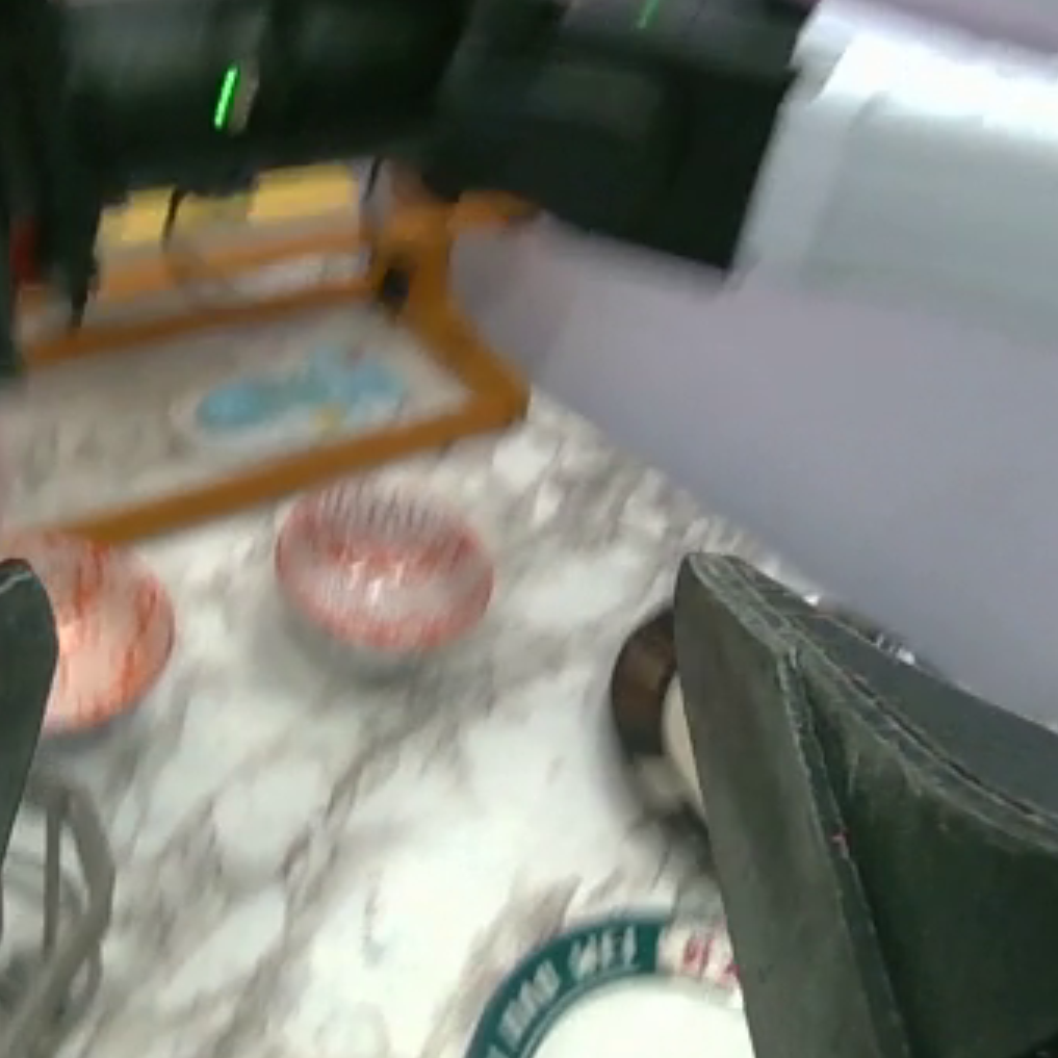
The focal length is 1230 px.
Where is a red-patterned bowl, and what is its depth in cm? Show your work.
Pixel: (385, 572)
Opposite edges: (279, 532), (480, 616)
Span in pixels = √((480 − 279)² + (616 − 532)²) = 218 px
Real span ≈ 11.9 cm
Depth = focal length × real span / span in pixels = 1230 × 11.9 / 218 = 67.1 cm
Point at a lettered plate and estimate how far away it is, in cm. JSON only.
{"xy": [613, 1056], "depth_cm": 52.2}
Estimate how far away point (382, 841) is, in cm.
59.4
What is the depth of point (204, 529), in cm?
73.5
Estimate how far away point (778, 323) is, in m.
0.803
